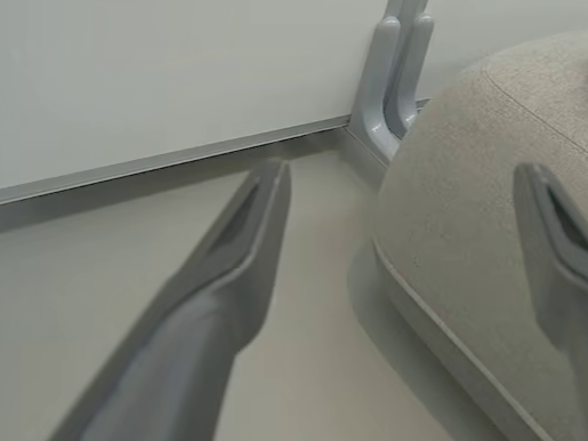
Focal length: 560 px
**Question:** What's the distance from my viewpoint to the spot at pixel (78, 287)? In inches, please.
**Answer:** 24.3 in

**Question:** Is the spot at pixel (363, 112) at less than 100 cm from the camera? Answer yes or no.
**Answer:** Yes

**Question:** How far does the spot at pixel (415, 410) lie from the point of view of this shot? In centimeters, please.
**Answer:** 57.8 cm

